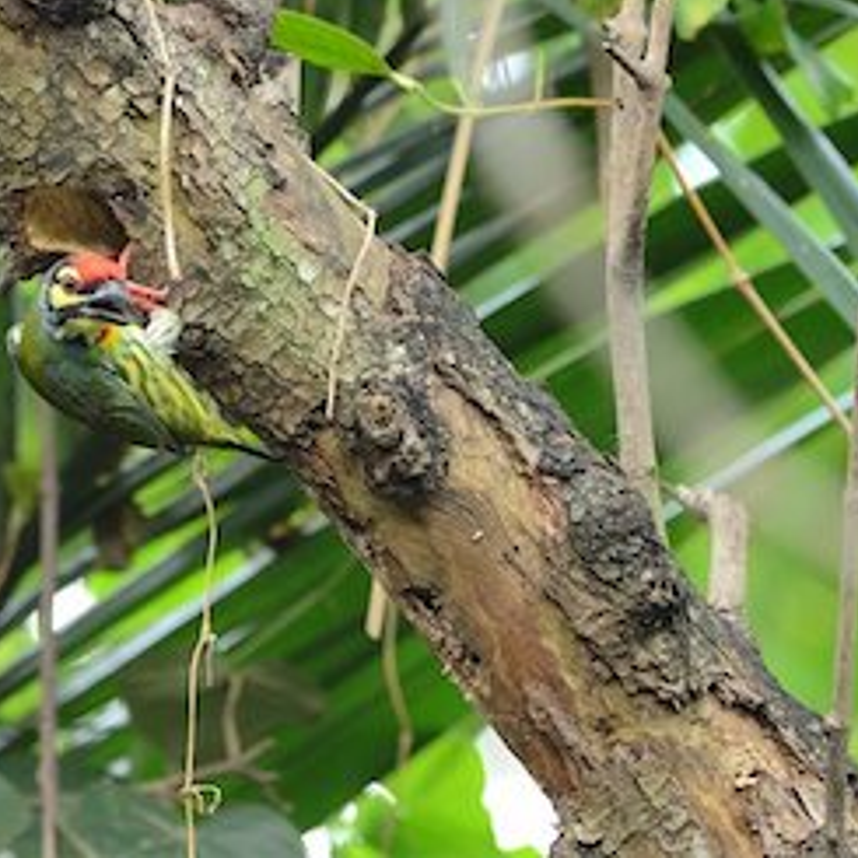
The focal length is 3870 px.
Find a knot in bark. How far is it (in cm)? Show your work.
Position in the image: (397, 436)
Edge pixels: (376, 369), (418, 499)
Size in pixels = √((418 - 376)² + (499 - 369)²) = 137 px
Physical size ≈ 5.9 cm
Depth = focal length × physical size / size in pixels = 3870 × 5.9 / 137 = 166.7 cm
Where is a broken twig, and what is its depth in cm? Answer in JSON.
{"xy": [632, 211], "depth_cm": 178.5}
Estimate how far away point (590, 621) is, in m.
1.682
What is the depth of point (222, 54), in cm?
172.5
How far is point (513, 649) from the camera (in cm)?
169.6
